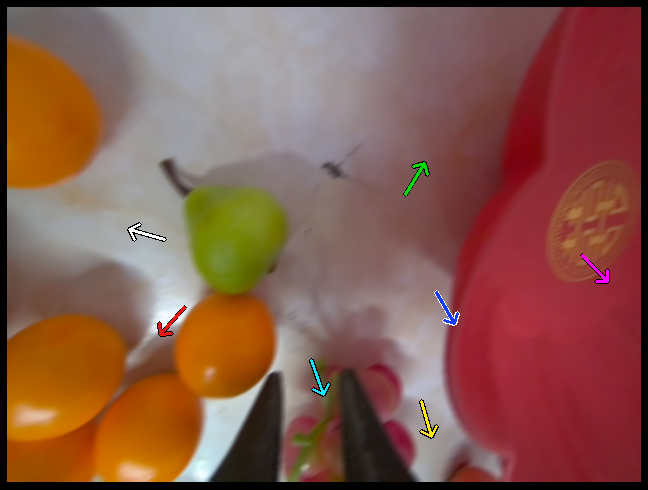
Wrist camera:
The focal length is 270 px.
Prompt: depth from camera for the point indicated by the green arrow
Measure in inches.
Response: 4

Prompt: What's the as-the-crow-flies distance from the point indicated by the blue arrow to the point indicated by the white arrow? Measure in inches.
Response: 4

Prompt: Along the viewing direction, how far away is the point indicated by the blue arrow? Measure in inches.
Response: 3

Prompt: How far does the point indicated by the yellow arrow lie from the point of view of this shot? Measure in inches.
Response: 6

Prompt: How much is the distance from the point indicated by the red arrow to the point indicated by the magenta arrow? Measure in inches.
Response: 9

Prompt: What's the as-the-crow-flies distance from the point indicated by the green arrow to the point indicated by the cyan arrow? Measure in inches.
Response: 4

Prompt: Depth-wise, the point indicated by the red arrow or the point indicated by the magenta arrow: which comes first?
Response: point indicated by the red arrow

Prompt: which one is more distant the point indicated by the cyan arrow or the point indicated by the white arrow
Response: point indicated by the cyan arrow

